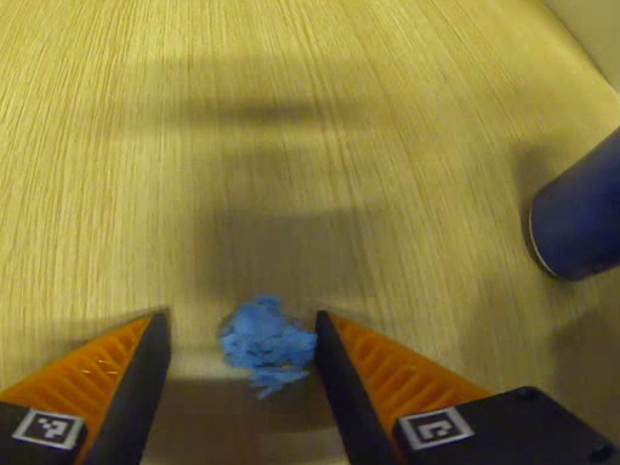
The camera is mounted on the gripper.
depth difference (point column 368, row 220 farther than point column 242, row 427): 36mm
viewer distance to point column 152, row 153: 170mm
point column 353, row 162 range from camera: 182mm
